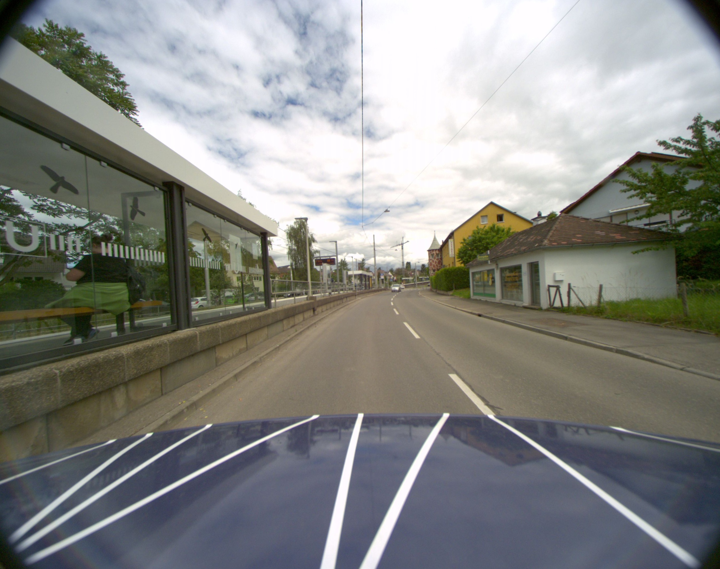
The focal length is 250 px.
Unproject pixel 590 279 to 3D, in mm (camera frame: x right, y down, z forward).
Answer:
(9463, -314, 10430)

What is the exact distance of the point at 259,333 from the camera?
629cm

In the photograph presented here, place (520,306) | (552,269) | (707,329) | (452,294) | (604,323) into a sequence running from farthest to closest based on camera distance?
1. (452,294)
2. (520,306)
3. (552,269)
4. (604,323)
5. (707,329)

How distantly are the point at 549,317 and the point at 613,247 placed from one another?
4285 mm

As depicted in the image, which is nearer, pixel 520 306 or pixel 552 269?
pixel 552 269

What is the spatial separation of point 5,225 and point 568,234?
107ft

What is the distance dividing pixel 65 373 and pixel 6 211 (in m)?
22.3

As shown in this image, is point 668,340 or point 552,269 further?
point 552,269

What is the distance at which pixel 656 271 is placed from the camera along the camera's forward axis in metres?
10.2

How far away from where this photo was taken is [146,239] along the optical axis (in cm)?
3374

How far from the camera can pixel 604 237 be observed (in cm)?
1063

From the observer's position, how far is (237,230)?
6.39 metres

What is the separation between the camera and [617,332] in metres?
6.62

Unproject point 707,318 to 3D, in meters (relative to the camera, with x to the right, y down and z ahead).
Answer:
(8.11, 0.74, 5.93)

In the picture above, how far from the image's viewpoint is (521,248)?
42.3ft

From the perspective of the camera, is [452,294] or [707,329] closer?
[707,329]

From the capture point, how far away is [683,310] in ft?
19.9

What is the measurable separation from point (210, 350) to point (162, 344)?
73 cm

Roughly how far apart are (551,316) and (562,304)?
0.66 m

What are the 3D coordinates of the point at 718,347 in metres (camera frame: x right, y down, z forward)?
(7.13, 1.19, 5.04)

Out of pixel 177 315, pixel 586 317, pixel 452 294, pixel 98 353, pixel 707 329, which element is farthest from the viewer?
pixel 452 294

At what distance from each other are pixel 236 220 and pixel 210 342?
273 centimetres

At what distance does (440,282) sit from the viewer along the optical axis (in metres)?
31.6
